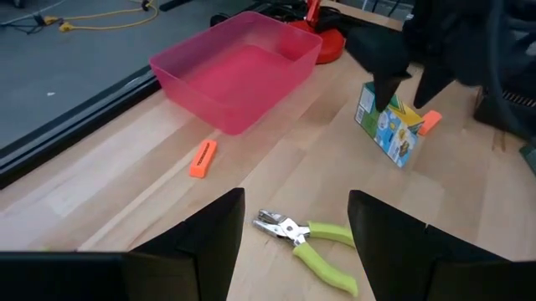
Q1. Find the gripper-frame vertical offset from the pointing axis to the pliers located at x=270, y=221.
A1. Down 0.128m.

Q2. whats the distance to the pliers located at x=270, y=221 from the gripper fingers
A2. About 0.216m.

